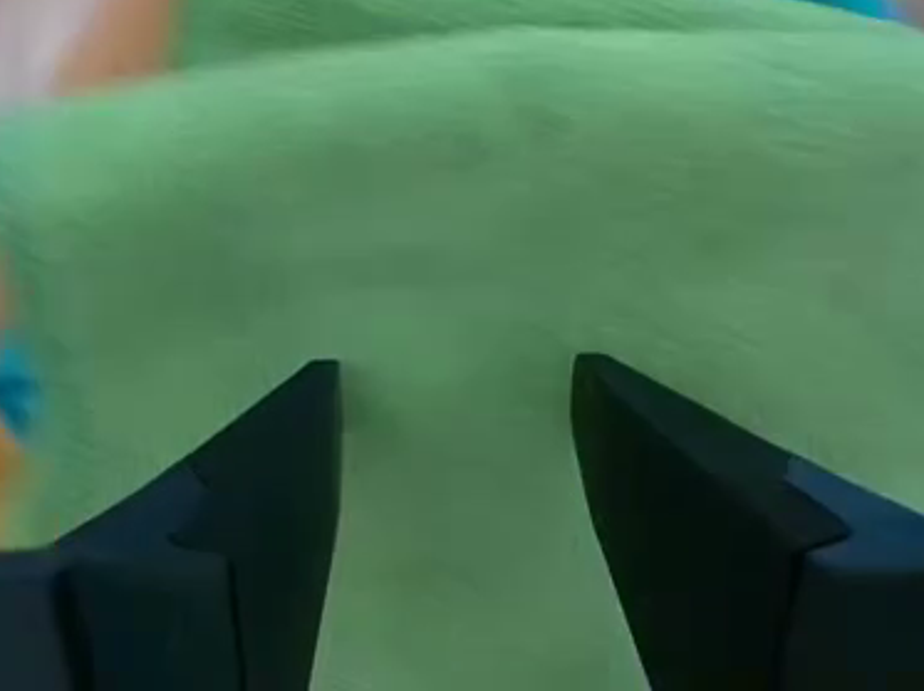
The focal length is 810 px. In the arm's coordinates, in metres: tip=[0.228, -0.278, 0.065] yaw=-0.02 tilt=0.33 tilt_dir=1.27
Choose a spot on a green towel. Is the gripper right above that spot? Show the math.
Green towel: at (506, 149)
Going straight down, the gripper lands at: (450, 389)
Gap right in the picture: about 0.005 m
Gap up in the picture: about 0.032 m
Picture right, in the arm's axes = (cos(yaw), sin(yaw)) = (cos(-0.02), sin(-0.02)) = (1.000, -0.020)
Picture up, in the arm's axes = (-sin(yaw), cos(yaw)) = (0.020, 1.000)
Move = gap right * picture right + gap up * picture up = 0.005 * (1.000, -0.020) + 0.032 * (0.020, 1.000) = (0.006, 0.032) m
New position = tip + move = (0.228, -0.278) + (0.006, 0.032) = (0.234, -0.246) m
Distance to move = sqrt(0.006^2 + 0.032^2) = 0.033 m
Lined up (within 0.02 m)? 0.033 >= 0.02, so no
